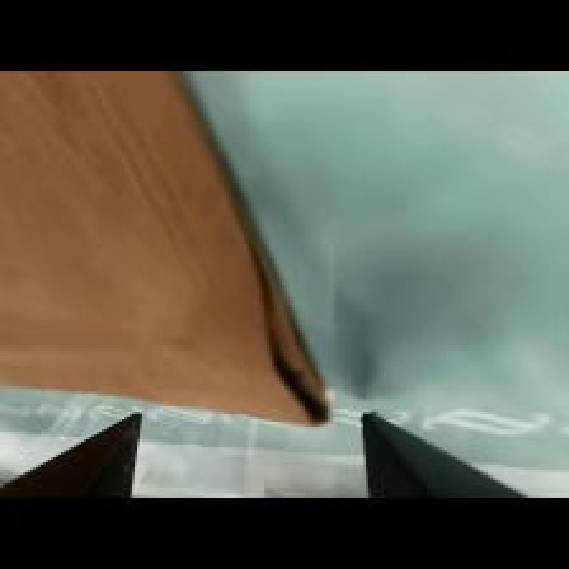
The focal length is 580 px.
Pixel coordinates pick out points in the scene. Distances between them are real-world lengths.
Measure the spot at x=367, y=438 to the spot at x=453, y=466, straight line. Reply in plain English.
As the crow flies, the spot at x=367, y=438 to the spot at x=453, y=466 is 0.042 metres.

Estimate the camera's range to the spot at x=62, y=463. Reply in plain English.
The spot at x=62, y=463 lies at roughly 0.149 metres from the camera.

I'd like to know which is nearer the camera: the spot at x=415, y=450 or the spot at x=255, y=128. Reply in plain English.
Between the spot at x=415, y=450 and the spot at x=255, y=128, the lens is nearest to the spot at x=255, y=128.

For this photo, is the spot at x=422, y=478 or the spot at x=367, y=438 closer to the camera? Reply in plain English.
Looking at the spot at x=422, y=478 and the spot at x=367, y=438, what sits nearer the lens is the spot at x=422, y=478.

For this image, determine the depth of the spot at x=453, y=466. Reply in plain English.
The camera sees the spot at x=453, y=466 at a depth of 0.149 metres.

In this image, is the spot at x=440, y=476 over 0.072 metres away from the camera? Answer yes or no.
yes

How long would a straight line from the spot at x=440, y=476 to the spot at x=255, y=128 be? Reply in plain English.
Straight-line distance, the spot at x=440, y=476 to the spot at x=255, y=128: 0.096 metres.

